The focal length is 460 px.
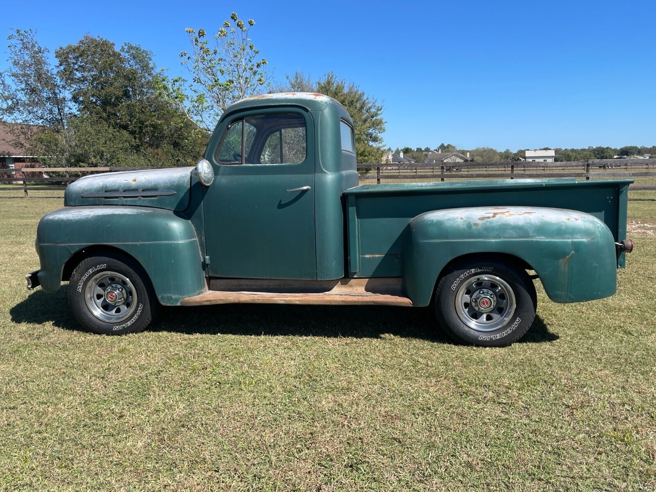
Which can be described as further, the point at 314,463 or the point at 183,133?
the point at 183,133

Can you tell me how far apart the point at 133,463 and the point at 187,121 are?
31.3 m

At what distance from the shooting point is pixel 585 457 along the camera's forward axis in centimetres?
242

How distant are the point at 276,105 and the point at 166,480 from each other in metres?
2.96

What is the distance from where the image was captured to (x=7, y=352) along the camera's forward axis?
395 cm

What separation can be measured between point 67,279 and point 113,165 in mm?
28052

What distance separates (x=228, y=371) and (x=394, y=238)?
173cm

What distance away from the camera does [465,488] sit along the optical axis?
2221 mm

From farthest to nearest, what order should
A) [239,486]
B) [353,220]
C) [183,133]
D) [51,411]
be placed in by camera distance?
1. [183,133]
2. [353,220]
3. [51,411]
4. [239,486]

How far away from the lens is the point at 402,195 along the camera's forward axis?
386cm

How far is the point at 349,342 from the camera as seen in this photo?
13.2 feet

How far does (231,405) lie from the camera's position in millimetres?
3020

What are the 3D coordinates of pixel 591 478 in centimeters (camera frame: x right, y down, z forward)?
(129, 114, 226)

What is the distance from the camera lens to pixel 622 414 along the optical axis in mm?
2803

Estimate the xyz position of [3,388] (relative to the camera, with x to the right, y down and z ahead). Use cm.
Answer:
(-233, 102, 332)

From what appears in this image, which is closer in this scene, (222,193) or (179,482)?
(179,482)

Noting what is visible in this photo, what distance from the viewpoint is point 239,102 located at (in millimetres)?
4090

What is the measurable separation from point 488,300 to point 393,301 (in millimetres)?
772

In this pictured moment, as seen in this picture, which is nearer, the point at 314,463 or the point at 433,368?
the point at 314,463

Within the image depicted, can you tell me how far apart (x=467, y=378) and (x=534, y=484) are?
3.53ft

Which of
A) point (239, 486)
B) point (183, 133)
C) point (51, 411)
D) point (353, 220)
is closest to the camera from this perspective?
point (239, 486)

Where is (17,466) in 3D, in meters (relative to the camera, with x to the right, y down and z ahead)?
(-1.65, 1.17, 2.46)

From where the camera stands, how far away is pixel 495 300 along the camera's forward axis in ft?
12.4
